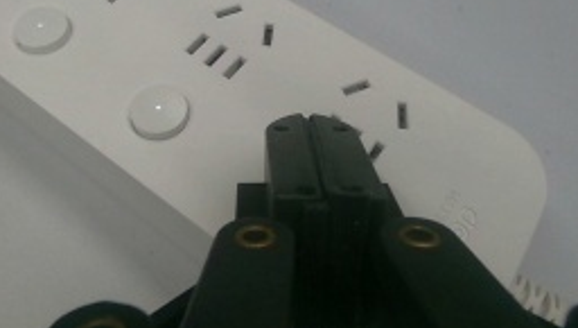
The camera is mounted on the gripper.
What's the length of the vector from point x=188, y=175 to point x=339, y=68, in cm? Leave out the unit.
4.9
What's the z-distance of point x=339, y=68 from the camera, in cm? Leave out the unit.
13.1
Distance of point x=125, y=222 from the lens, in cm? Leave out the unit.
13.9
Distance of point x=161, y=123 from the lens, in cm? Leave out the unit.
11.7
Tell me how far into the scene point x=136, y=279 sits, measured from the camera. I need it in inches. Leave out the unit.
5.2
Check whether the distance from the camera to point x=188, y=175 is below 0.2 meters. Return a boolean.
True
